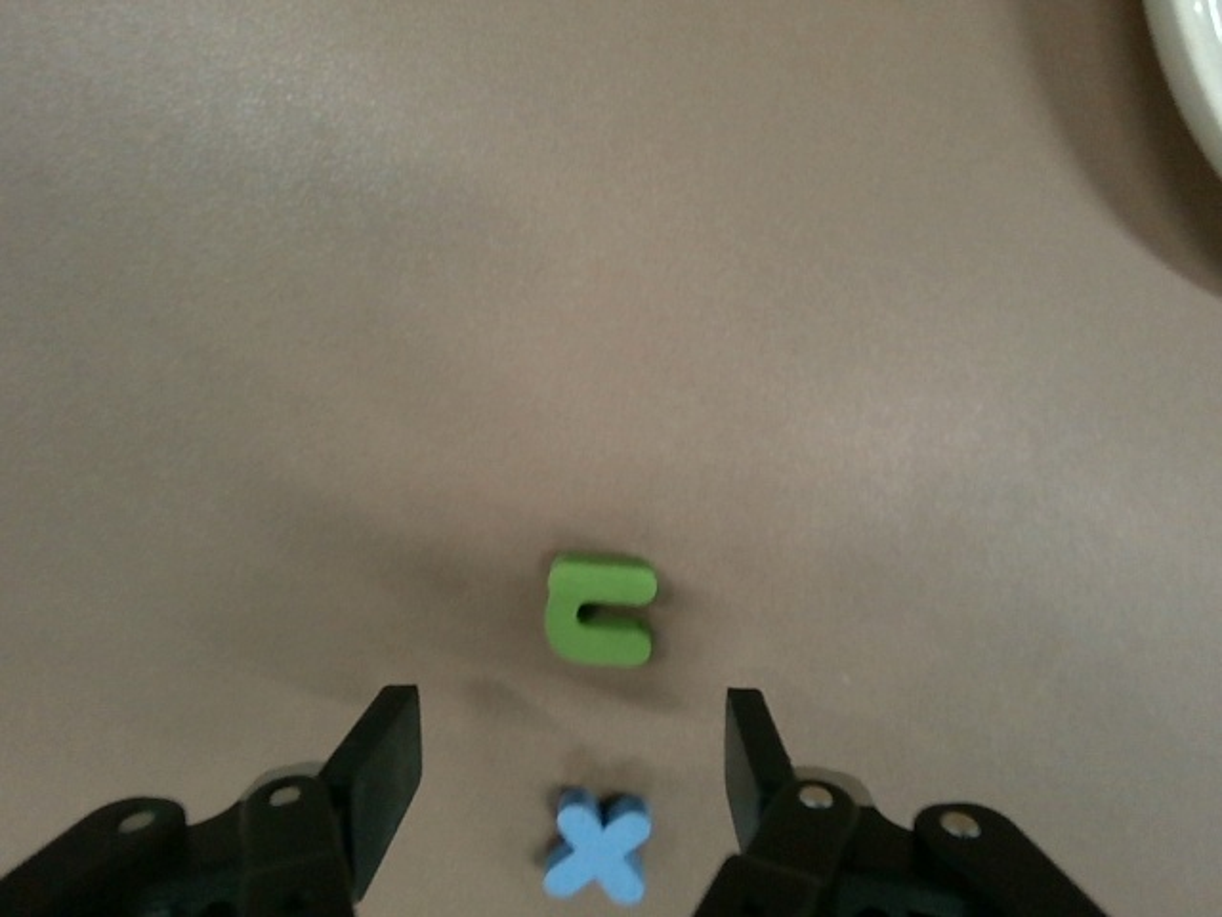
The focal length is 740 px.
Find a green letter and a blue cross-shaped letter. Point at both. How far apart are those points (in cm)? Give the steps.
Green letter: at (568, 614), depth ≈ 16.4 cm
Blue cross-shaped letter: at (598, 849), depth ≈ 17.3 cm
Gap in the image plane ≈ 5.8 cm
Depth gap = 17.3 - 16.4 = 0.9 cm
Distance = sqrt(gap in the image plane^2 + depth gap^2) = sqrt(5.8^2 + 0.9^2) = 5.9 cm
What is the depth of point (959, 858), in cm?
9.7
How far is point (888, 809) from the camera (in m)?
0.18
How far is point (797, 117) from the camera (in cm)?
15.5
